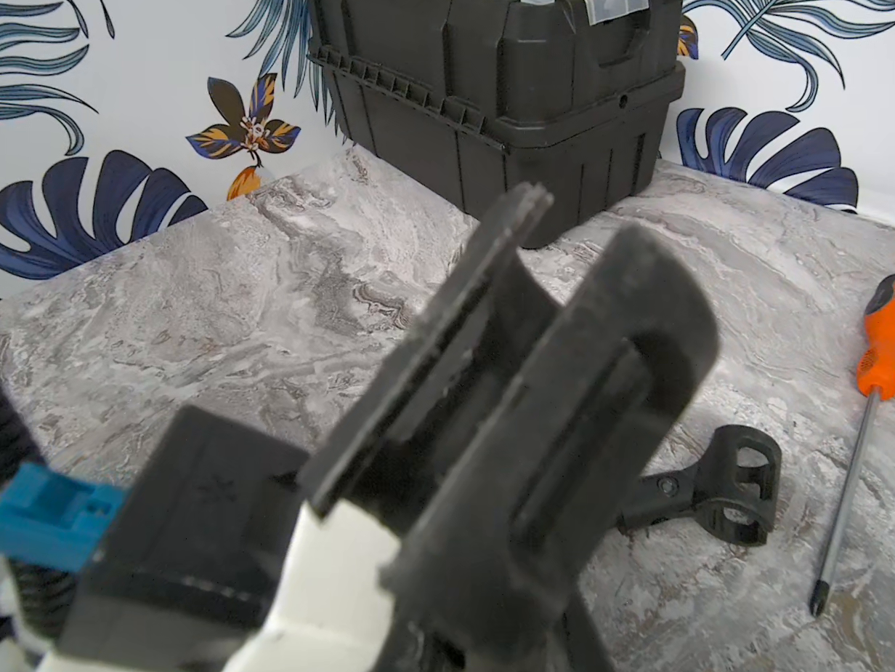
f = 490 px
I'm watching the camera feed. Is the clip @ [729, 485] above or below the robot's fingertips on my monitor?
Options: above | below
above
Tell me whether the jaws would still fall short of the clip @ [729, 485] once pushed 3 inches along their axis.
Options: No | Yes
Yes
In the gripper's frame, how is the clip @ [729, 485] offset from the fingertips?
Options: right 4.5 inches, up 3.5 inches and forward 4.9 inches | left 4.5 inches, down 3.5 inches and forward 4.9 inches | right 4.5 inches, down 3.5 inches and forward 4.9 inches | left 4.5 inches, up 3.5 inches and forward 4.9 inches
right 4.5 inches, down 3.5 inches and forward 4.9 inches
